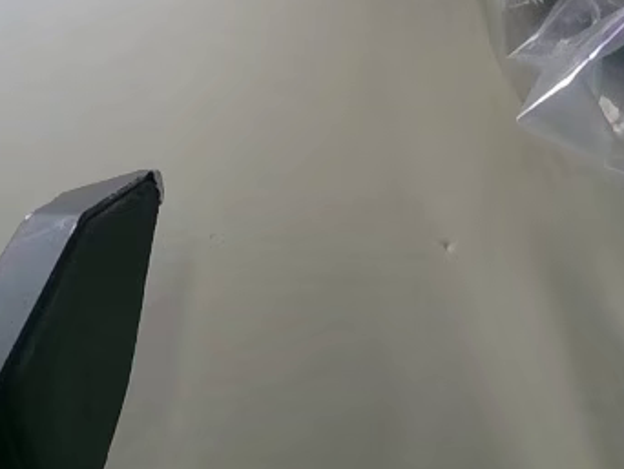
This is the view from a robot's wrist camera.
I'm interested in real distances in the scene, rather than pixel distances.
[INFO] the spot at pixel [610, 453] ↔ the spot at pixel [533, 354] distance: 0.8 inches
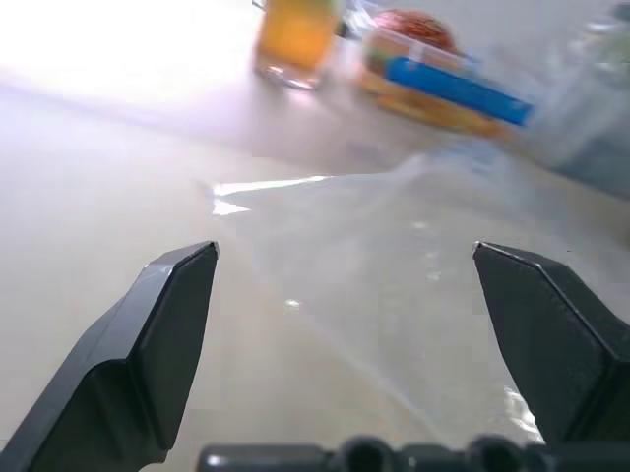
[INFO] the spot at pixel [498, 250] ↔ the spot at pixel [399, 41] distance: 11.8 inches
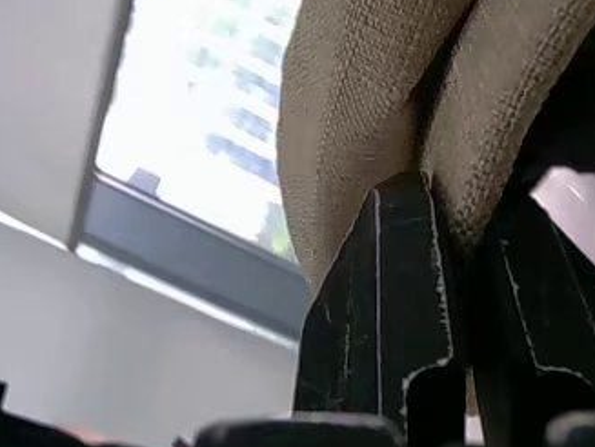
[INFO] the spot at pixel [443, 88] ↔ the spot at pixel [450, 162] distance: 0.5 inches
